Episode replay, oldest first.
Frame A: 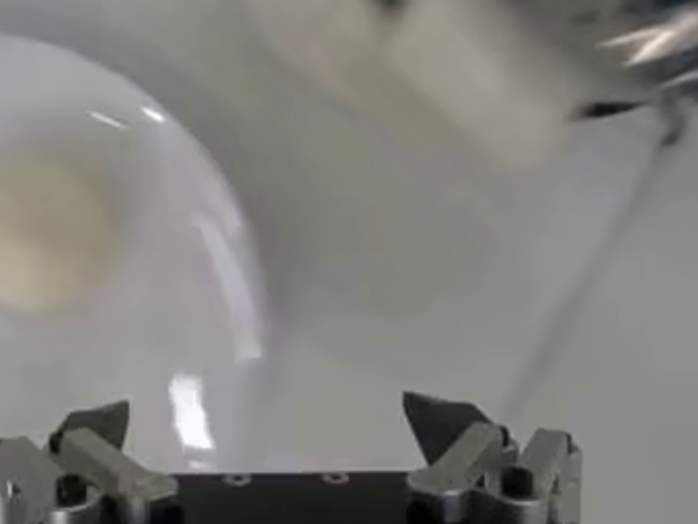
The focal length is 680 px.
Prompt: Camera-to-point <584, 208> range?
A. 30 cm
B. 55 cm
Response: B. 55 cm

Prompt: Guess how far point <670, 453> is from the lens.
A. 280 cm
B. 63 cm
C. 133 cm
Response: B. 63 cm

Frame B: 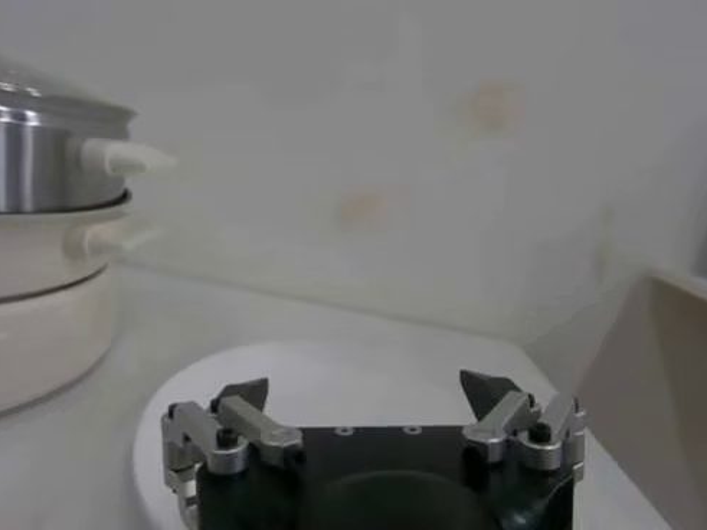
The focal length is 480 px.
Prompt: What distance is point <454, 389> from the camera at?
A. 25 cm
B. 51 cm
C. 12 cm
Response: B. 51 cm

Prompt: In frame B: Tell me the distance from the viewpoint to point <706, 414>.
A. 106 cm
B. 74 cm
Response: B. 74 cm

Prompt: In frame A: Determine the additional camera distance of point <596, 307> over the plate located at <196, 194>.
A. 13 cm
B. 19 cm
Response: B. 19 cm

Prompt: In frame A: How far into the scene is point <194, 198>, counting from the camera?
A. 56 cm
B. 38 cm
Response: B. 38 cm

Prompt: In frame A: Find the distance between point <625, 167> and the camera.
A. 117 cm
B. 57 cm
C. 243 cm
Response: B. 57 cm

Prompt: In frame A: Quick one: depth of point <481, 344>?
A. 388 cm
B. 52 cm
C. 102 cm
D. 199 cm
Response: B. 52 cm

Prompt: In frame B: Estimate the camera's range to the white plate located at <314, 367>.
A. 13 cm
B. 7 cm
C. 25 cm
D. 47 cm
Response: D. 47 cm

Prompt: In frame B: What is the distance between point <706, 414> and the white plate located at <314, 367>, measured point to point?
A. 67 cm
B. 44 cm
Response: A. 67 cm

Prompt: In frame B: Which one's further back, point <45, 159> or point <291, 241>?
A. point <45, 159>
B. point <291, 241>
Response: B. point <291, 241>

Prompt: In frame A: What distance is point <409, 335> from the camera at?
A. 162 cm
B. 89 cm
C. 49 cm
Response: C. 49 cm

